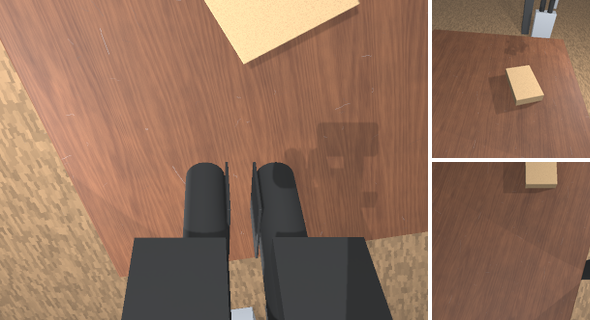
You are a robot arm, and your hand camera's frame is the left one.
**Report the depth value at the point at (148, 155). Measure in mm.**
The depth is 537 mm.

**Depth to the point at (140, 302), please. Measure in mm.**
Depth: 108 mm.

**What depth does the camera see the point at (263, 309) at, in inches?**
80.1 in, roughly.

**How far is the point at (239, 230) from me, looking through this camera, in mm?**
About 604 mm.

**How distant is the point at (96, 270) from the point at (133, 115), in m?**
roughly 1.508 m

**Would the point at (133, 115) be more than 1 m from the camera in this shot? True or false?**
False.

